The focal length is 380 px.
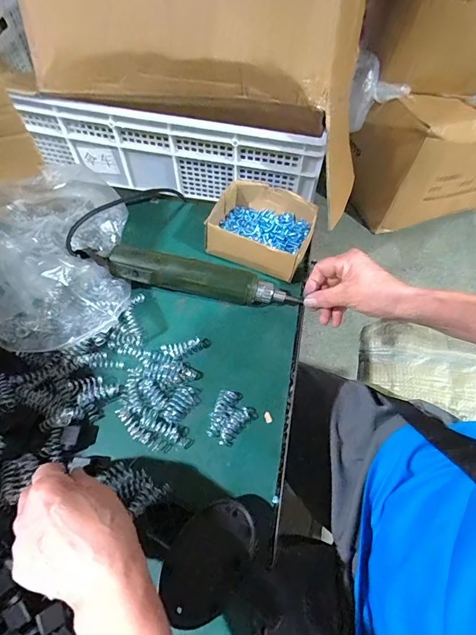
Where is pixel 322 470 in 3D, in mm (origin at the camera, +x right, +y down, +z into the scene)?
(119, 218, 540)

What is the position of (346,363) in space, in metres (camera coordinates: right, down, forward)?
(0.345, 0.147, 1.215)

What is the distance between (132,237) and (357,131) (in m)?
0.951

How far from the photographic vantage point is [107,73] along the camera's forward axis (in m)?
0.810

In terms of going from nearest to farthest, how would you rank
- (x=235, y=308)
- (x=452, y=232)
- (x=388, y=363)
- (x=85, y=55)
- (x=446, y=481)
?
1. (x=446, y=481)
2. (x=235, y=308)
3. (x=388, y=363)
4. (x=85, y=55)
5. (x=452, y=232)

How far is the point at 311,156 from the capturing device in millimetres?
862

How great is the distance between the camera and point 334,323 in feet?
1.571

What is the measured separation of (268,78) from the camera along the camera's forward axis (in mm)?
716

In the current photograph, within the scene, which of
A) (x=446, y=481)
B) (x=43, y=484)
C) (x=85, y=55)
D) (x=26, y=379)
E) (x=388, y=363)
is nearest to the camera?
(x=43, y=484)

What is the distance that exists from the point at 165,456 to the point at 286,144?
2.357ft

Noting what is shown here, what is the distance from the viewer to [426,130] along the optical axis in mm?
1143

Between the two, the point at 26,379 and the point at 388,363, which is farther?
the point at 388,363

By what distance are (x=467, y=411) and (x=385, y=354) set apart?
143mm

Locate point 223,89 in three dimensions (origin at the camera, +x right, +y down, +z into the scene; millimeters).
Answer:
(-30, -455, 773)

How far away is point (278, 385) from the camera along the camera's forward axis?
0.447 metres

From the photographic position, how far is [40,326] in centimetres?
42.9

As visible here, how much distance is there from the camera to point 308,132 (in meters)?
0.838

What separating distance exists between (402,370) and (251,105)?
1.970ft

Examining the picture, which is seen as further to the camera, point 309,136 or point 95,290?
point 309,136

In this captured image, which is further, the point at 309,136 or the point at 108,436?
the point at 309,136

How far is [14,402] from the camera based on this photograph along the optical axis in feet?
1.361

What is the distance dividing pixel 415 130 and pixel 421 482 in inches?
43.91

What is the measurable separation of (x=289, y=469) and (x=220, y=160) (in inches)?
28.42
